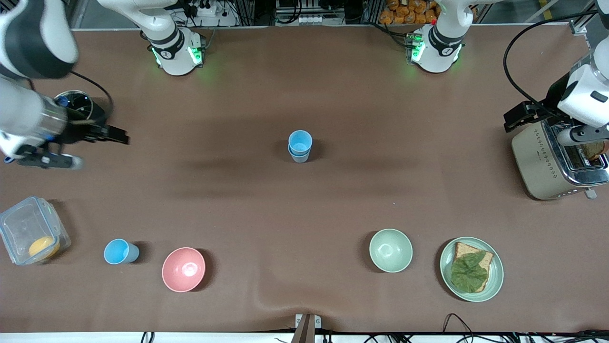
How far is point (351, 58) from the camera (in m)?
1.287
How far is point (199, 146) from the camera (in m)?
1.169
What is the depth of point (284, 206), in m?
1.082
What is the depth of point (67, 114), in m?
0.617
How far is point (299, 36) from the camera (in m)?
1.318
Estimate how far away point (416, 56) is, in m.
1.260
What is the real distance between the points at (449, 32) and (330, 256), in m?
0.864
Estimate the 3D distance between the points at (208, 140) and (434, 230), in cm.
86.4
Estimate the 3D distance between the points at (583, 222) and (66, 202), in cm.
176.6
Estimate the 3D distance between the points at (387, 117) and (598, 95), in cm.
75.7
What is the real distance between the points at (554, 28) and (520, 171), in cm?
70.8
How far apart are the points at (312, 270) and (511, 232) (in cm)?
67.0
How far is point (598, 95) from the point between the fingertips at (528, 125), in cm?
21.5
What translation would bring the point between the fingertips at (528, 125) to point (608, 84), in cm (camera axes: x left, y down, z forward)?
4.1, -2.6, -21.6
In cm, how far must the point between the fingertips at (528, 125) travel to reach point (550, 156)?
41.9
